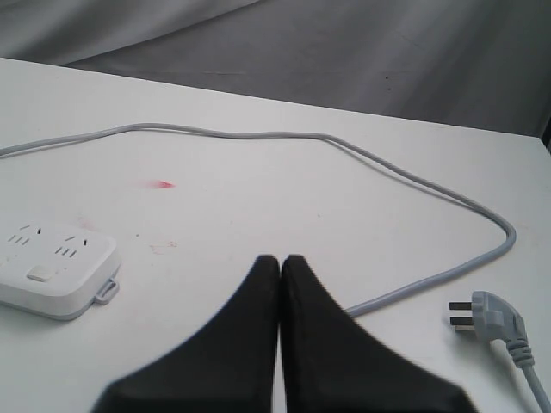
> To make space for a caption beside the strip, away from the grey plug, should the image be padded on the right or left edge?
left
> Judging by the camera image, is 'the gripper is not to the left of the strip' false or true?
true
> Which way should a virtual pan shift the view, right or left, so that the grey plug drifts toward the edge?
left
